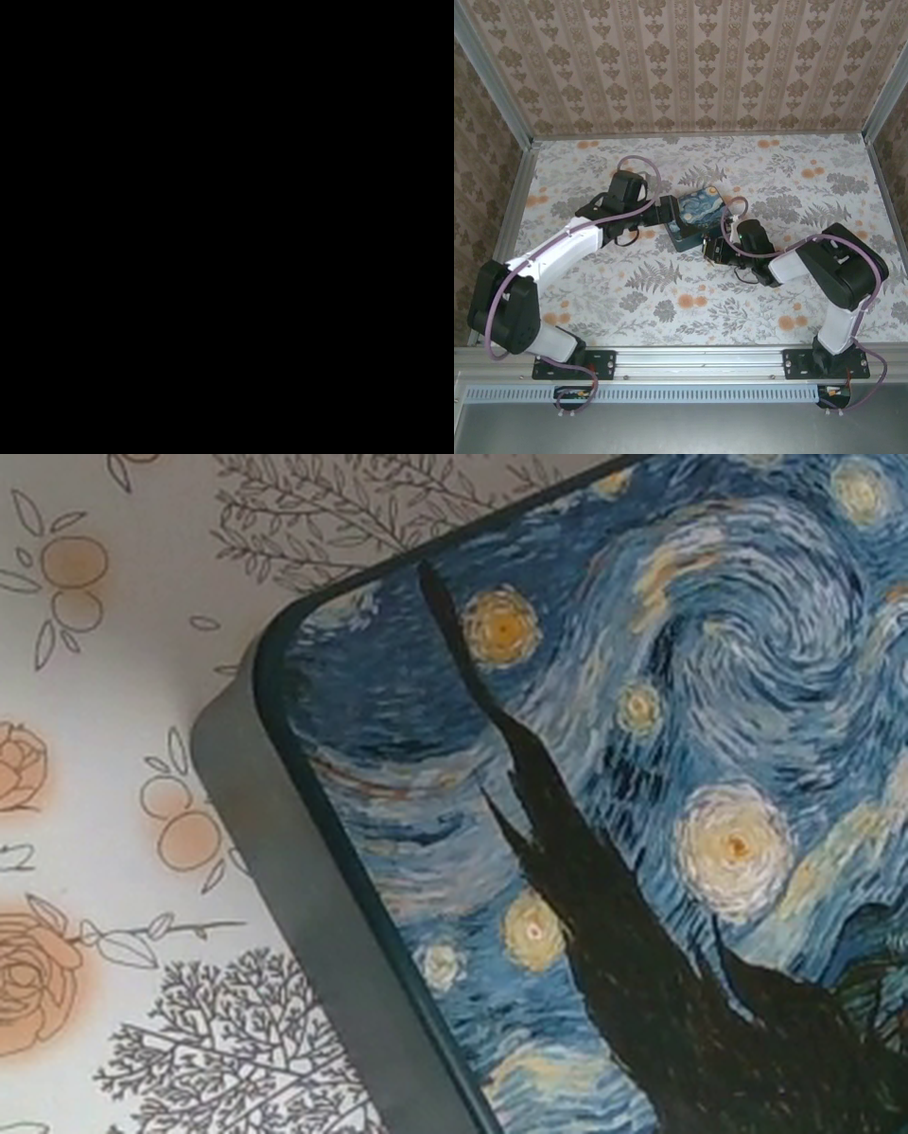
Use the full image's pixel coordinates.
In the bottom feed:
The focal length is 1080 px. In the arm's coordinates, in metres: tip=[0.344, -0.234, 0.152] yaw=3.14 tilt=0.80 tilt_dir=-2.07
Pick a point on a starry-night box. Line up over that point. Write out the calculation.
Starry-night box: pixel (754, 757)
Going straight down, the gripper lands at: (209, 1019)
Gap right in the picture ≈ 0.076 m
Gap up in the picture ≈ 0.044 m
Picture right, in the arm's axes = (cos(yaw), sin(yaw)) = (cos(3.14), sin(3.14)) = (-1.000, 0.002)
Picture up, in the arm's axes = (-sin(yaw), cos(yaw)) = (-0.002, -1.000)
Move = gap right × picture right + gap up × picture up = 0.076 × (-1.000, 0.002) + 0.044 × (-0.002, -1.000) = (-0.076, -0.044) m
Goal = tip + move = (0.344, -0.234) + (-0.076, -0.044) = (0.268, -0.278) m
Distance to move = √((-0.076)² + (-0.044)²) = 0.088 m
Lined up to begin with (within 0.02 m)? 0.088 ≥ 0.02, so no
